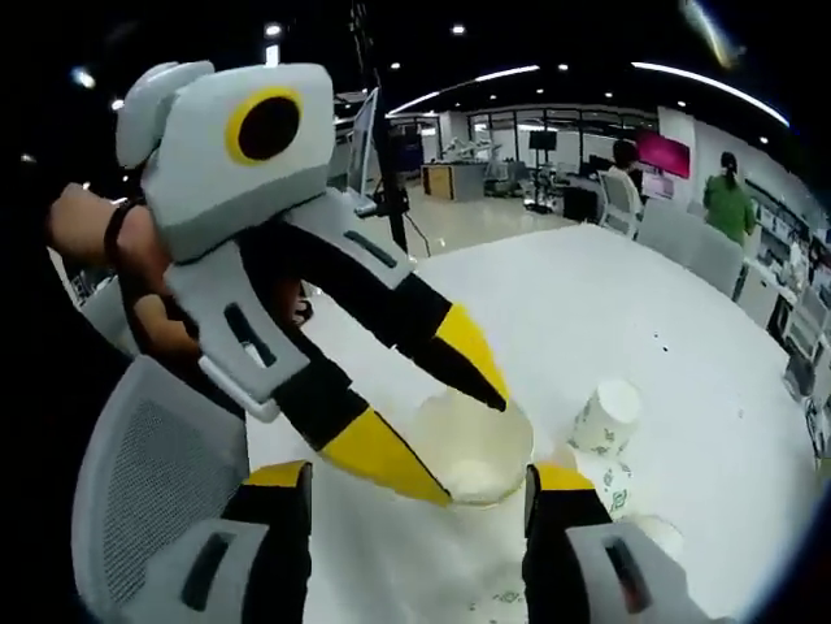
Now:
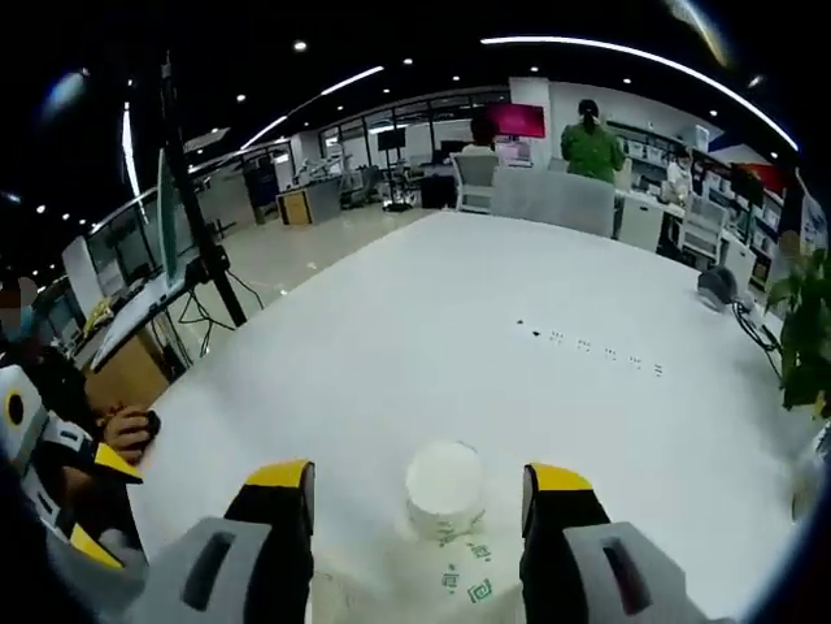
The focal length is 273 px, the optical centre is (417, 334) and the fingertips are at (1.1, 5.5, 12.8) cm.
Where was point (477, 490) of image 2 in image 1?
[637, 413]
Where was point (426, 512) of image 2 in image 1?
[607, 415]
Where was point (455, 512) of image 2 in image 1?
[625, 423]
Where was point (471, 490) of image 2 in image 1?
[634, 412]
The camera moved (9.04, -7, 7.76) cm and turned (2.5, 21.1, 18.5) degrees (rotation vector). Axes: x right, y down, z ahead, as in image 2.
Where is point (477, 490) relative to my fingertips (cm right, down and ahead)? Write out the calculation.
Same point in image 1: (637, 413)
Lens distortion: too large to triangulate
Estimated depth: about 14.3 cm
Right of the camera: about 3.6 cm
Down from the camera: about 9.5 cm
Offset = (right, down, depth) - fingertips = (3.6, 9.5, 14.3) - (1.1, 5.5, 12.8) = (2.5, 4.0, 1.5) cm
If I closed now, would that point be between the fingertips? no
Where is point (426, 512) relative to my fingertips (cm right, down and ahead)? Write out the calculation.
Same point in image 1: (607, 415)
Lens distortion: too large to triangulate
Estimated depth: about 13.5 cm
Right of the camera: about 0.5 cm
Down from the camera: about 10.4 cm
Offset = (right, down, depth) - fingertips = (0.5, 10.4, 13.5) - (1.1, 5.5, 12.8) = (-0.6, 4.9, 0.7) cm
If I closed now, would that point be between the fingertips? no
